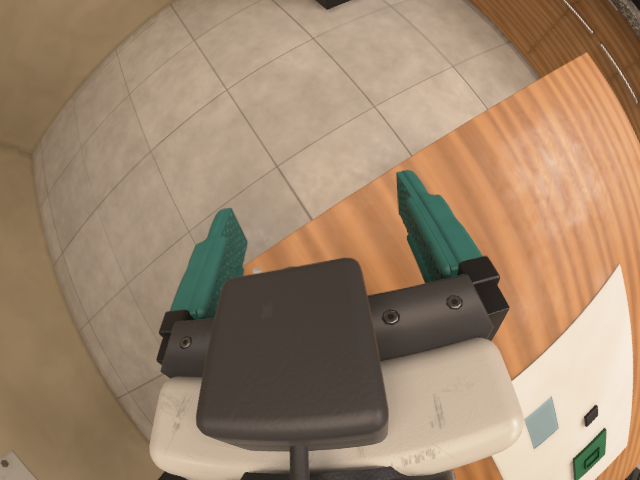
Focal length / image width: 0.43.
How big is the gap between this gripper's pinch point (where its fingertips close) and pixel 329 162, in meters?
1.22

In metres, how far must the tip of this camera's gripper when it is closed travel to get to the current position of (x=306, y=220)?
1.18

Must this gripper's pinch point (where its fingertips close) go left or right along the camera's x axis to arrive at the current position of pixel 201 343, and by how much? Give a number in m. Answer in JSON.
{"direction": "left", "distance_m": 0.033}

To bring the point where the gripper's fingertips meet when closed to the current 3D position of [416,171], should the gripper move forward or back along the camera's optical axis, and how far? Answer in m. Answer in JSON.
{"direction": "forward", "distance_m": 0.250}

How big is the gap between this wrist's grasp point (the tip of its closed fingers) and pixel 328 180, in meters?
1.20

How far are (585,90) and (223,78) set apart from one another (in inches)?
66.78

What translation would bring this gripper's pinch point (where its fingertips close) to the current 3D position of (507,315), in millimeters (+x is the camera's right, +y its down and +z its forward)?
(333, 151, 235)

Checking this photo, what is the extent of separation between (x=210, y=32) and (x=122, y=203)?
1.29 metres

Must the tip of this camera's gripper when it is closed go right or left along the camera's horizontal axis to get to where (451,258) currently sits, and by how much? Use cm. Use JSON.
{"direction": "right", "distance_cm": 4.9}

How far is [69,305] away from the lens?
4.878 ft

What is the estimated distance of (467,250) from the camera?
0.09m

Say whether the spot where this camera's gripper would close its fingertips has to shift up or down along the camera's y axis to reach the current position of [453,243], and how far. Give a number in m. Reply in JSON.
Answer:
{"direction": "down", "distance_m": 0.019}

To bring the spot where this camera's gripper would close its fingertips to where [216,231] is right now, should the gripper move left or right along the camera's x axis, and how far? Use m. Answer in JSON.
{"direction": "left", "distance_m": 0.052}

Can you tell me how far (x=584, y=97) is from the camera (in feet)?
1.21

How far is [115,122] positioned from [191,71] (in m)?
0.68

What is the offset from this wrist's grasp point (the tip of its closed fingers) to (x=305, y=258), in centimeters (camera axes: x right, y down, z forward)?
(-2.0, 4.7, 26.5)

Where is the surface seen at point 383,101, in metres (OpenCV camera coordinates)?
(0.336, -0.733, 1.297)

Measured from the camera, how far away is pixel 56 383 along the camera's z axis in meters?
1.03

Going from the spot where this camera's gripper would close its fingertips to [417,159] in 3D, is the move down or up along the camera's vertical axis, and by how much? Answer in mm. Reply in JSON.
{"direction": "up", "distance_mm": 111}

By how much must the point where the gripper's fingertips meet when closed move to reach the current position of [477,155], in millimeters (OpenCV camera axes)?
(270, -126, 241)
